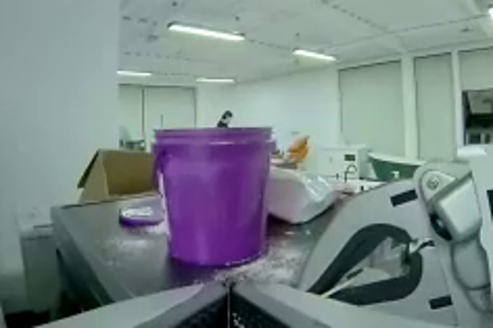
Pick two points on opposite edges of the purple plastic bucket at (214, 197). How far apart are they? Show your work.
Real size ≈ 12.3 cm
Edges: (167, 201), (267, 194)
Apparent size = √((267 − 167)² + (201 − 194)²) = 100 px
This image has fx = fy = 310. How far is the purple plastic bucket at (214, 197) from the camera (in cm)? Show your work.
Distance from the camera = focal length × real size / apparent size = 310 × 12.3 / 100 = 38.1 cm
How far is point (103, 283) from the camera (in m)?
0.32
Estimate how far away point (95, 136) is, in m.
1.79
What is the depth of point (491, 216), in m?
0.11
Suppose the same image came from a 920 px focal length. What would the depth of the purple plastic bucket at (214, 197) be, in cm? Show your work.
Distance from the camera = focal length × real size / apparent size = 920 × 12.3 / 100 = 113.2 cm
